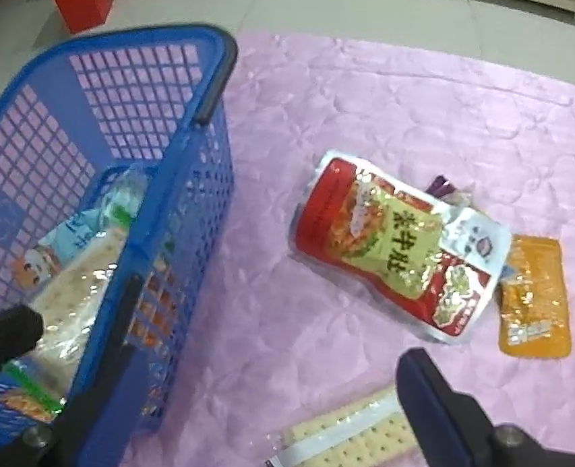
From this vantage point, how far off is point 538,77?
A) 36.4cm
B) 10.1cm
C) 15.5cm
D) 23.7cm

A

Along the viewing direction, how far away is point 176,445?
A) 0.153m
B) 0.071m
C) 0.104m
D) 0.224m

D

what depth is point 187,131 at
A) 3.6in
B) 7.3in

B

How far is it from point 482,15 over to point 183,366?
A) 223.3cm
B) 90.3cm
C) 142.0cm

C

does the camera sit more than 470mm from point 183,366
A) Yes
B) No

B

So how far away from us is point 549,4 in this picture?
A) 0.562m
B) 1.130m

B

